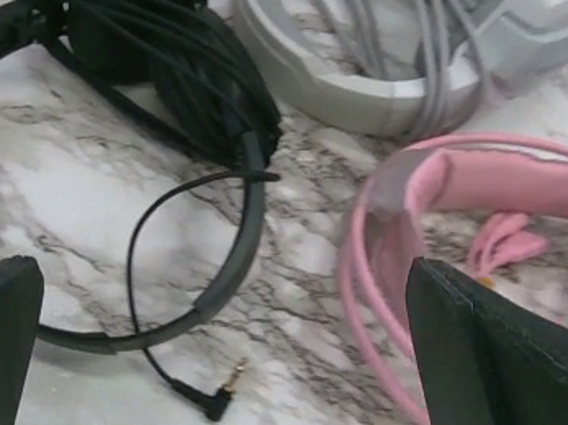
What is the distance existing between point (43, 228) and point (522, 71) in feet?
0.758

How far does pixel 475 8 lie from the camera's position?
30.0 cm

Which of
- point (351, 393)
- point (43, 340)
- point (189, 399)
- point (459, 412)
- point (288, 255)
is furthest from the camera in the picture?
point (288, 255)

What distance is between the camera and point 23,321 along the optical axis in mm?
134

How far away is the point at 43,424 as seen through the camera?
0.763ft

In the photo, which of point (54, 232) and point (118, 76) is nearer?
point (54, 232)

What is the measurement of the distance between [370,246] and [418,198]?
0.030m

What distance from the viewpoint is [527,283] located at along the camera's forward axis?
0.326 m

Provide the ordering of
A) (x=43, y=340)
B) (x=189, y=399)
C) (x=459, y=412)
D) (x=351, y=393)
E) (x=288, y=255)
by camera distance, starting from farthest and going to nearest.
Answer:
(x=288, y=255) > (x=351, y=393) > (x=189, y=399) > (x=43, y=340) > (x=459, y=412)

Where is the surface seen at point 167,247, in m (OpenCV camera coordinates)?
(-0.051, 0.015, 0.281)

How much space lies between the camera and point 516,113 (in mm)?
386

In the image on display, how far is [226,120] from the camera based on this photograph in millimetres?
258

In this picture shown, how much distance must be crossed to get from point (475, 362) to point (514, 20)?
23.0 cm

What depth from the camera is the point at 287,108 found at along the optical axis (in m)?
0.340

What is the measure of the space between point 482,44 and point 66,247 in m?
0.209

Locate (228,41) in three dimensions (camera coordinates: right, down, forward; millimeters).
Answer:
(-25, -77, 286)

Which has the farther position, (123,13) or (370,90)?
(370,90)

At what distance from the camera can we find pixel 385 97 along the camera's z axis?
0.992ft

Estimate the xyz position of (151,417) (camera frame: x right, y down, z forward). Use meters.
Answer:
(-0.051, 0.078, 0.245)

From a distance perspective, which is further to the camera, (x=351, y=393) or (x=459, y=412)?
(x=351, y=393)

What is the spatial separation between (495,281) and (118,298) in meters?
0.181

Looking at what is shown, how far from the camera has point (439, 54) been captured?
0.302 m
